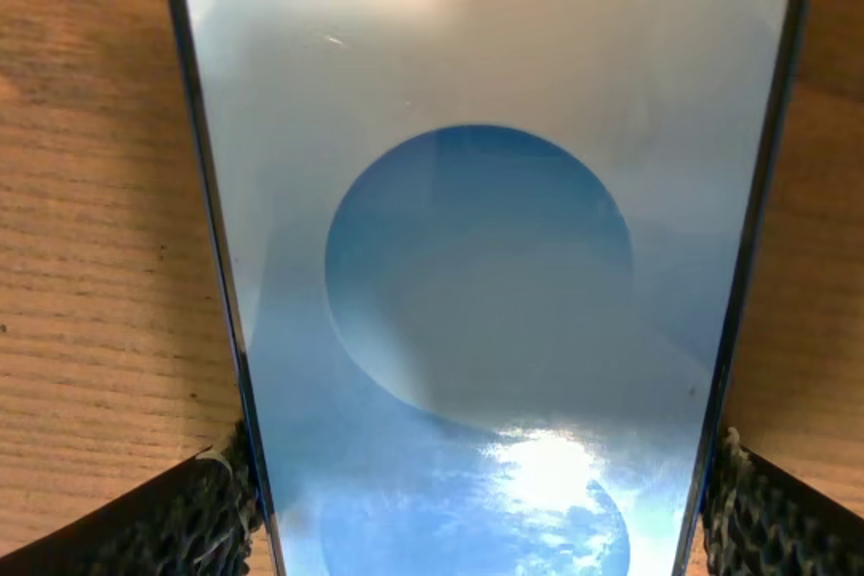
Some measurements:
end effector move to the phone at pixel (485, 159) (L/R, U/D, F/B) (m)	0.001 to the right; 0.057 up; 0.001 back
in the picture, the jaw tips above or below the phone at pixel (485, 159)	below
